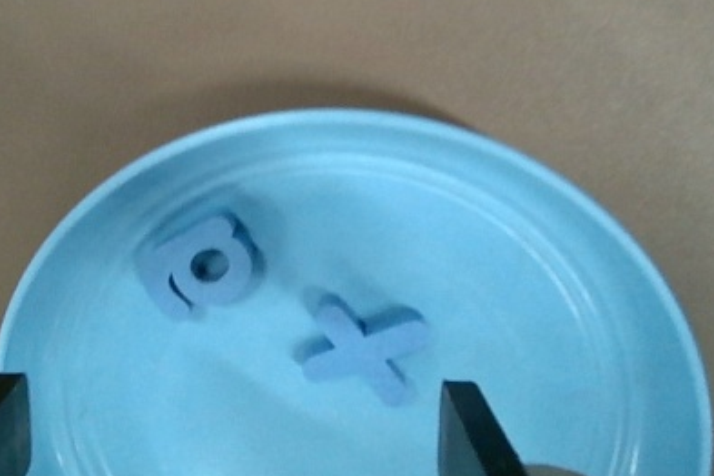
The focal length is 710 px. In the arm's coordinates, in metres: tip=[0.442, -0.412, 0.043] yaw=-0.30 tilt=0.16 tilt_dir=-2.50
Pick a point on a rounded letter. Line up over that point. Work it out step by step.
Rounded letter: pixel (200, 264)
Going straight down, the gripper lands at: (260, 322)
Error right in the picture ≈ -0.017 m
Error up in the picture ≈ 0.019 m
Picture right, in the arm's axes = (cos(yaw), sin(yaw)) = (cos(-0.30), sin(-0.30)) = (0.955, -0.296)
Picture up, in the arm's axes = (-sin(yaw), cos(yaw)) = (0.296, 0.955)
Move = error right × picture right + error up × picture up = -0.017 × (0.955, -0.296) + 0.019 × (0.296, 0.955) = (-0.011, 0.023) m
Goal = tip + move = (0.442, -0.412) + (-0.011, 0.023) = (0.431, -0.389) m
Length of the move = √((-0.011)² + 0.023²) = 0.025 m
Lined up before the move (within 0.02 m)? 0.025 ≥ 0.02, so no
